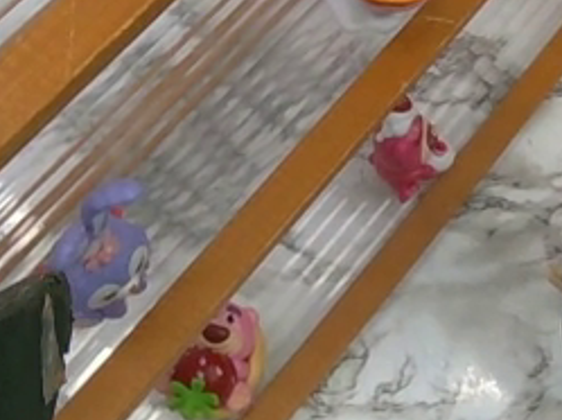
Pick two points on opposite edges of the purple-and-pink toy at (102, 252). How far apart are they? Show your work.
Physical span ≈ 3.4 cm
Edges: (49, 258), (148, 247)
Span in pixels = sqrt((148 - 49)^2 + (258 - 247)^2) = 100 px
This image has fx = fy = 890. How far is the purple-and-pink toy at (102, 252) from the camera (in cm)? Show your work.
Depth = focal length * physical span / span in pixels = 890 * 3.4 / 100 = 30.3 cm
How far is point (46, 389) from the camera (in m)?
0.140
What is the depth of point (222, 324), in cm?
44.6
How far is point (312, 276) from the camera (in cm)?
51.7
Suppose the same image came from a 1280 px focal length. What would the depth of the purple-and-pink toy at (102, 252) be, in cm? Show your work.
Depth = focal length * physical span / span in pixels = 1280 * 3.4 / 100 = 43.5 cm
